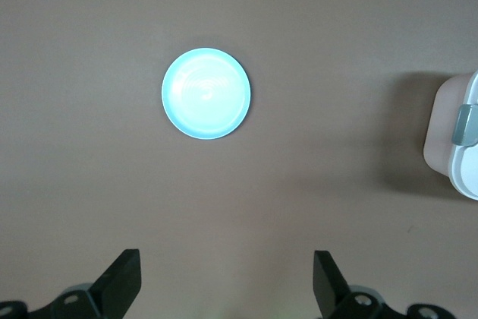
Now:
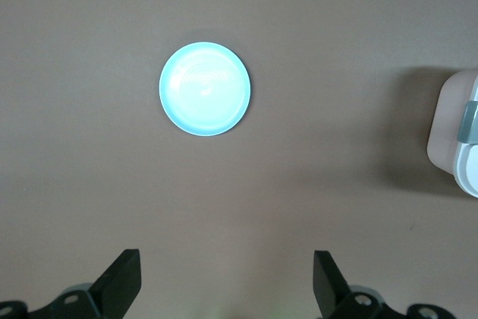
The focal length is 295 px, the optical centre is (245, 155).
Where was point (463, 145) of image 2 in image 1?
[457, 147]
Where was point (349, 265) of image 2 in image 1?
[348, 267]
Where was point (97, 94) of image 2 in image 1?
[101, 98]
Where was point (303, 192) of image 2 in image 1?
[303, 194]
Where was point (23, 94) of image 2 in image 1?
[28, 98]
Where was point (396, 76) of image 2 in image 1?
[392, 81]
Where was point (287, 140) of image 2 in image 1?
[286, 144]
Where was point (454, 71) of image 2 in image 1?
[449, 76]
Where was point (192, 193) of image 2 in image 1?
[193, 195]
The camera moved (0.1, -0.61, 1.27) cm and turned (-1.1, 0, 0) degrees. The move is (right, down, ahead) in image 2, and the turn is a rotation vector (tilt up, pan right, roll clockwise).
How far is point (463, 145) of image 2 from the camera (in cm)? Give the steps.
In image 1: (457, 147)
Lens distortion: small
Corrected for the turn = (457, 147) rotated by (1.1, 0, 0) degrees = (457, 141)
Parallax in x = 457 - 463 = -6 px, too small to triangulate
Depth ~ 45.9 cm
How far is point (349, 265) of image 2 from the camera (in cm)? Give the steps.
In image 1: (348, 267)
Lens distortion: small
Corrected for the turn = (348, 267) rotated by (1.1, 0, 0) degrees = (347, 261)
Parallax in y = 261 - 265 = -4 px, too small to triangulate
Depth ~ 66.8 cm
